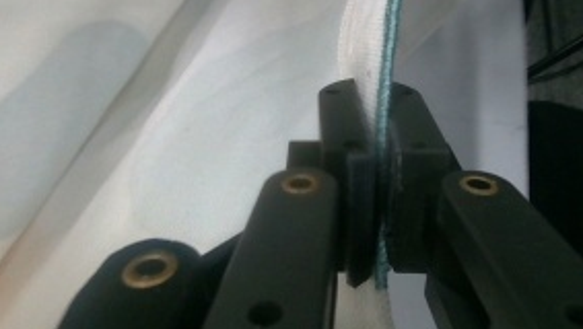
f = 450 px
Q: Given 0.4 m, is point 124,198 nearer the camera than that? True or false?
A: true
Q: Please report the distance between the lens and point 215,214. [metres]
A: 0.224 m
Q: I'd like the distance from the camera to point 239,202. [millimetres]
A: 225 mm
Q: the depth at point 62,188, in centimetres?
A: 23.7 cm
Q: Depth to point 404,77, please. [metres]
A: 0.247 m
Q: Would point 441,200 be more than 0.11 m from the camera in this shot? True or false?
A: false
